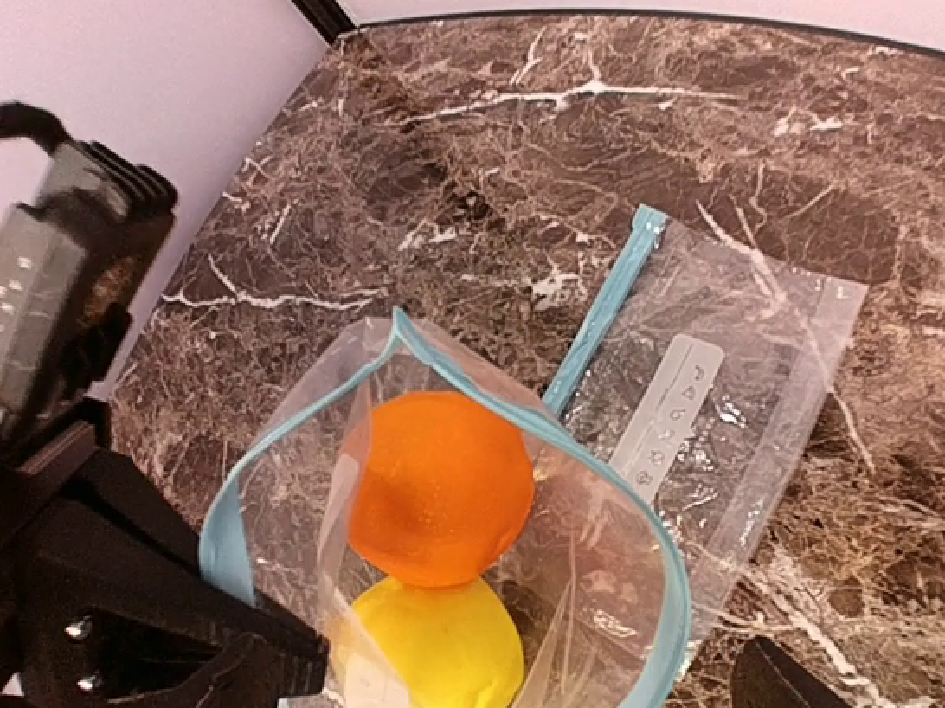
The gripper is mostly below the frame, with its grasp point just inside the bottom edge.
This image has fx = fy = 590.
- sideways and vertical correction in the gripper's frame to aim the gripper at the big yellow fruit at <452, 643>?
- 20 mm to the left / 96 mm down.
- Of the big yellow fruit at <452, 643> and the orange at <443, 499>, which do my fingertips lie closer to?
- The orange.
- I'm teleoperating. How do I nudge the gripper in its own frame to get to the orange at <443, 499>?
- 20 mm to the left / 31 mm down / 91 mm forward.
